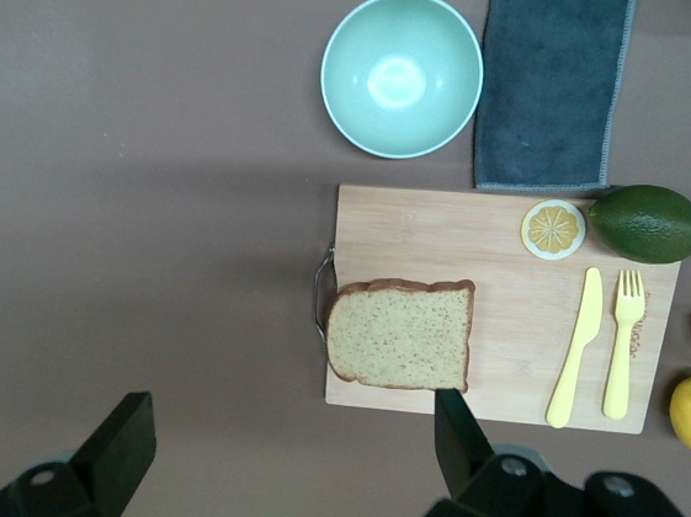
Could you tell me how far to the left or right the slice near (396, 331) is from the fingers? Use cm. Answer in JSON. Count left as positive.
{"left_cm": -8.1}
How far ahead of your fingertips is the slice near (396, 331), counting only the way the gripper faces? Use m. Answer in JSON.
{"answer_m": 0.295}
